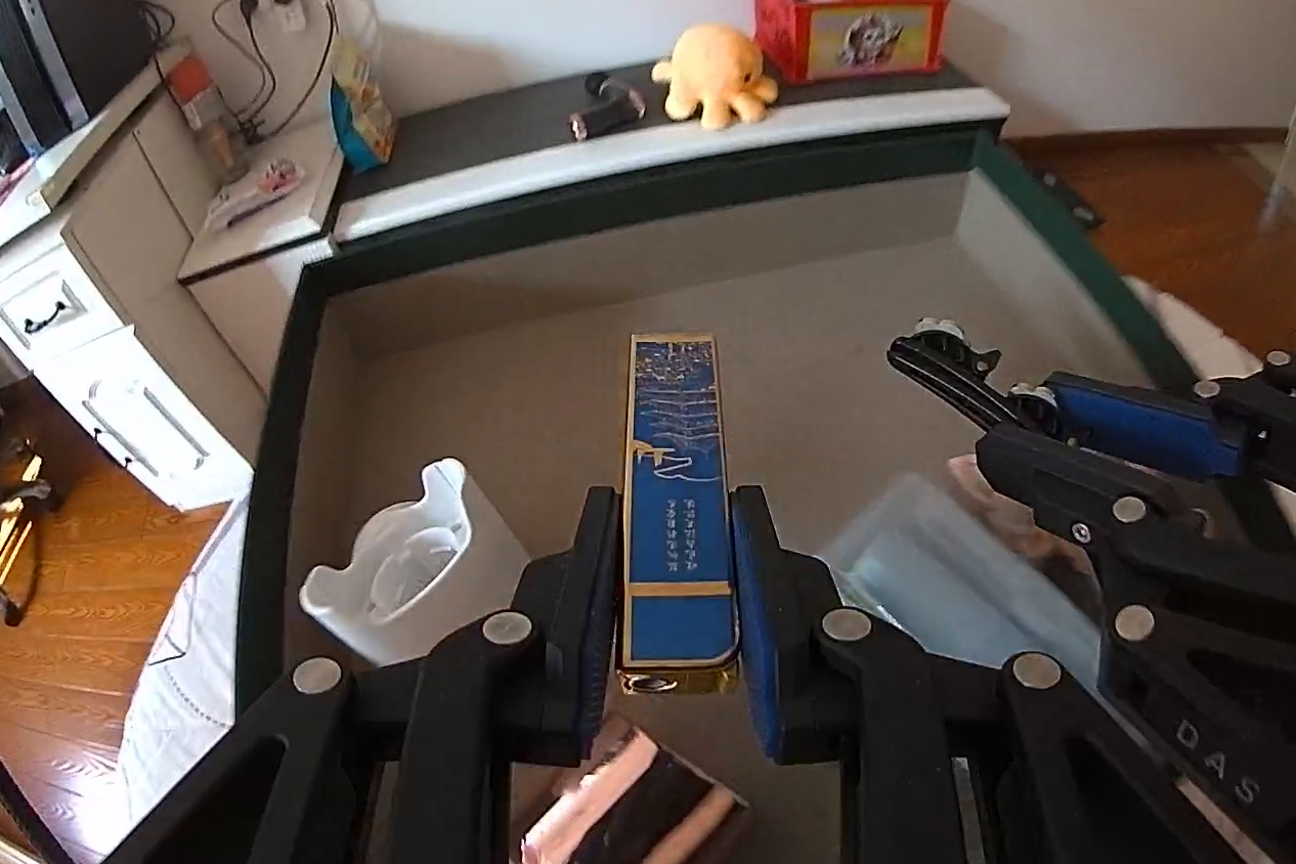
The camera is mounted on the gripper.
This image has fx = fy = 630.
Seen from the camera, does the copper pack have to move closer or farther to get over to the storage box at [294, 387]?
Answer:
Farther
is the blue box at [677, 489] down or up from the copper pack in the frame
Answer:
Up
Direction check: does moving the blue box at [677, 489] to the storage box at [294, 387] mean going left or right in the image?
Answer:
Left
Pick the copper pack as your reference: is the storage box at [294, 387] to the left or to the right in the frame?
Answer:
Left
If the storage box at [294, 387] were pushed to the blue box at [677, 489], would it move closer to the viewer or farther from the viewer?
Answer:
Closer
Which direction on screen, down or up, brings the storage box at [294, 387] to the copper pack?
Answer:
Down
